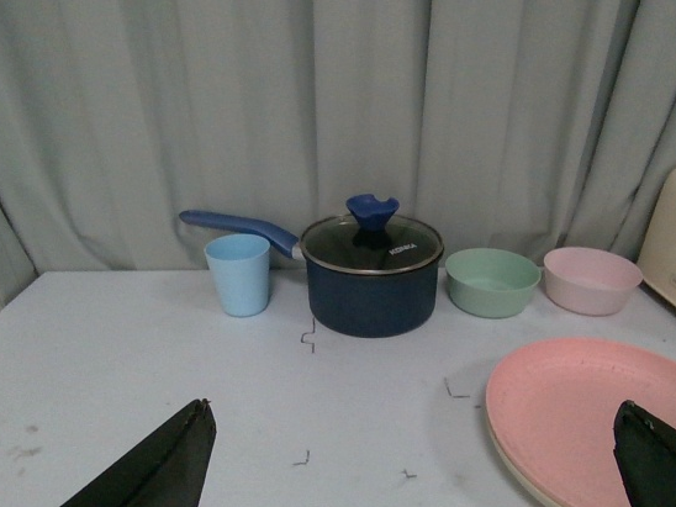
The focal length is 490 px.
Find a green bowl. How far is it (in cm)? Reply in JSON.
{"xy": [480, 290], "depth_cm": 58.0}
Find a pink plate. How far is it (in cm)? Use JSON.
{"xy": [554, 395], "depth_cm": 46.6}
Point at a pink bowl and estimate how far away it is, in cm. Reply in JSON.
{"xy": [598, 269], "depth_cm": 66.9}
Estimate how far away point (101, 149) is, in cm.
57.7
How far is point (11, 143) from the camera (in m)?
0.572
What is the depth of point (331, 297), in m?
0.553
